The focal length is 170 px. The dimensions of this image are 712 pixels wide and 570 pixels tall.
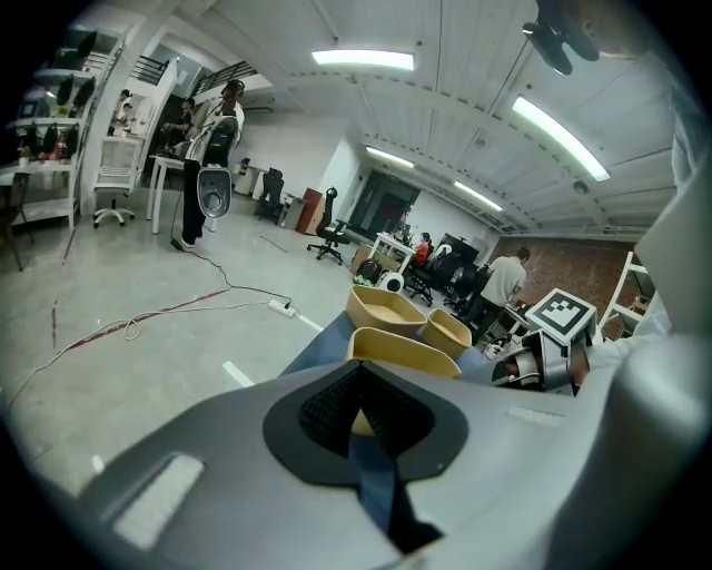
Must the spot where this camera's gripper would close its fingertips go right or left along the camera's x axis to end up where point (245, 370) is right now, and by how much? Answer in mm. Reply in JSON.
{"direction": "left", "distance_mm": 566}

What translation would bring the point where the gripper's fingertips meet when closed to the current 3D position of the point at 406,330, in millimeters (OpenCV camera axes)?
(79, 35, 187)

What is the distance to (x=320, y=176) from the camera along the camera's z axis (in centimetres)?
319.1

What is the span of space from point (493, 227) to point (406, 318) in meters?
5.66

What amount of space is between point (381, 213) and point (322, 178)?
2.24 m

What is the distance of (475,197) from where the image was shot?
3601 mm

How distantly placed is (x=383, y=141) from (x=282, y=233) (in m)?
3.17

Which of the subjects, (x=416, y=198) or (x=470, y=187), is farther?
(x=416, y=198)

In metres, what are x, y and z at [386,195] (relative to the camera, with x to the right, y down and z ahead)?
(0.825, -2.637, 4.750)

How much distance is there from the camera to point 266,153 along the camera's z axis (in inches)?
127.61

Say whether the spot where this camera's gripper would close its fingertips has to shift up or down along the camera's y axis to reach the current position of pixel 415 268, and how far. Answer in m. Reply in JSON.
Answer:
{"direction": "up", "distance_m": 0.326}

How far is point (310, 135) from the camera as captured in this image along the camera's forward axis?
2994mm

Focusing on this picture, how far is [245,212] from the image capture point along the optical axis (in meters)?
2.95

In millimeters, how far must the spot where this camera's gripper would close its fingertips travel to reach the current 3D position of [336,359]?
117

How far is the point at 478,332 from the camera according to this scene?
2128 millimetres

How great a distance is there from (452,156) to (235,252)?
4.03 m

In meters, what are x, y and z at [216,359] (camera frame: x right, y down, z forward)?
(-0.697, 0.376, 0.634)

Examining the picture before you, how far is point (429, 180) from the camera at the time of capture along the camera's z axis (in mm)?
3785

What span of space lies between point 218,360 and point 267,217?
355.1 cm

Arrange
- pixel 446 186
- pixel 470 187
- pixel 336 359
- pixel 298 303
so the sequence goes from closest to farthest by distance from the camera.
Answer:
pixel 336 359 → pixel 298 303 → pixel 470 187 → pixel 446 186

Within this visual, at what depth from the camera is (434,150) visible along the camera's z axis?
9.163ft

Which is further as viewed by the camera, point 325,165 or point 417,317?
point 325,165

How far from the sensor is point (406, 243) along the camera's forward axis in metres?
3.21

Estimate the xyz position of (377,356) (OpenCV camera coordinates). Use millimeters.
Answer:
(26, 108, 230)

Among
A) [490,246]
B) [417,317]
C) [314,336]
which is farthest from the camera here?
[490,246]

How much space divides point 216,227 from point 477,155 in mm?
4297

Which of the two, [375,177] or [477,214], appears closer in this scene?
[477,214]
